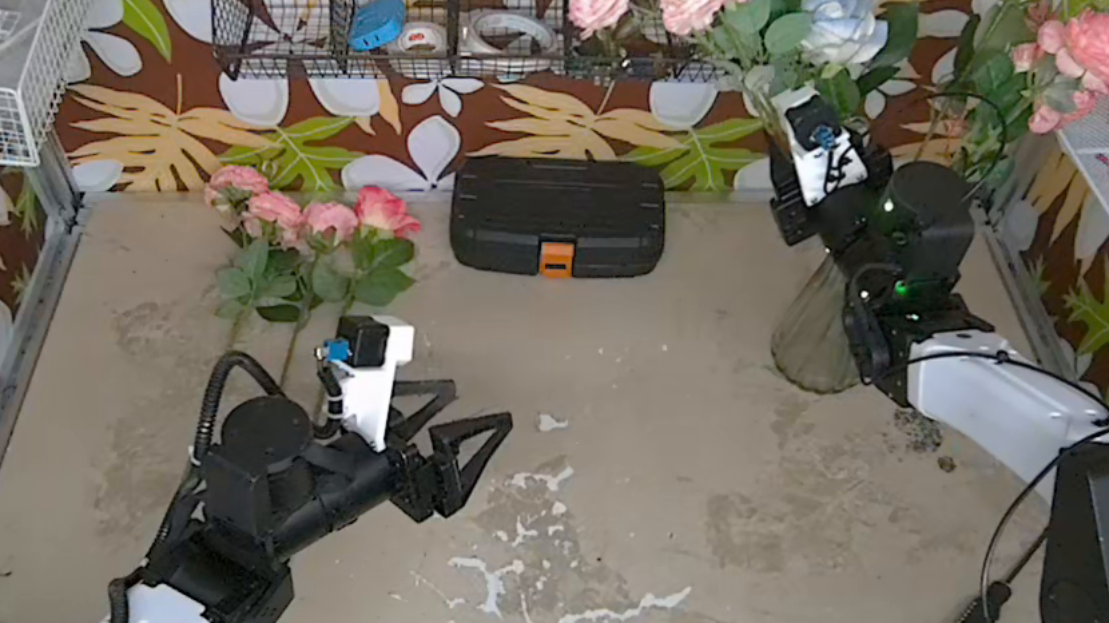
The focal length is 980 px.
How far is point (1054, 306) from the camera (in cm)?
117.1
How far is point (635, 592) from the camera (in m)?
0.911
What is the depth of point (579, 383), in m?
1.065
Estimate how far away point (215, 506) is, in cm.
62.0
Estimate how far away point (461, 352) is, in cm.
108.6
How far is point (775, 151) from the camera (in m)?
0.842
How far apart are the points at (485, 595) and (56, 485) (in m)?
0.444
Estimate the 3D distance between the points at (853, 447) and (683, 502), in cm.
19.5
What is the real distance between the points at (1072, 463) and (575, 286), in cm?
67.3
